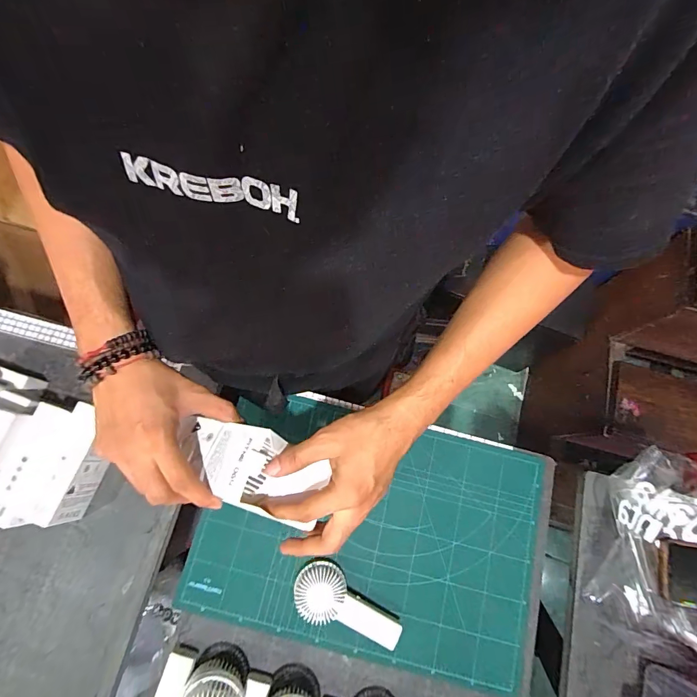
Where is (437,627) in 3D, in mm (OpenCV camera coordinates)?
(114, 358, 498)

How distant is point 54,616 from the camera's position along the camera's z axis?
1.622 feet

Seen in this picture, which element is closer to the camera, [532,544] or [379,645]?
[379,645]

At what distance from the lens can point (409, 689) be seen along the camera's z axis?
482mm

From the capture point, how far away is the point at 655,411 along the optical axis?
978 mm

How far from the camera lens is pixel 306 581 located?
478mm

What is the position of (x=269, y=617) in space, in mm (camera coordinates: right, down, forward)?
(-102, 344, 497)

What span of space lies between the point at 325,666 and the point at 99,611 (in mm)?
298

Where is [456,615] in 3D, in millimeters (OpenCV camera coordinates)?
(141, 348, 506)

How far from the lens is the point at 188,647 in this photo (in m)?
0.490

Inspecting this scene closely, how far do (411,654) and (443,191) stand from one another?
54.1 cm

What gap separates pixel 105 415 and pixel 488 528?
489 mm

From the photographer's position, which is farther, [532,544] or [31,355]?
[31,355]

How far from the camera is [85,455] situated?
1.604 feet

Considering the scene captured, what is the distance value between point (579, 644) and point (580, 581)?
74mm

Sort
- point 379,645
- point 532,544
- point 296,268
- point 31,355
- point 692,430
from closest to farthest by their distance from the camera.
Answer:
1. point 296,268
2. point 379,645
3. point 532,544
4. point 31,355
5. point 692,430

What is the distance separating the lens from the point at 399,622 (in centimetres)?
49.0

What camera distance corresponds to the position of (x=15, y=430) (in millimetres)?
469

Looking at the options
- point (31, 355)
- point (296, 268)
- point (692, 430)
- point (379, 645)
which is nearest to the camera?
point (296, 268)

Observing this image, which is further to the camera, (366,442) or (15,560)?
(15,560)

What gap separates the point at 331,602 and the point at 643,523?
444mm

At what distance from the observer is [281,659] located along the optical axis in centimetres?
49.2

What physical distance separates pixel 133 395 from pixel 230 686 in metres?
0.346
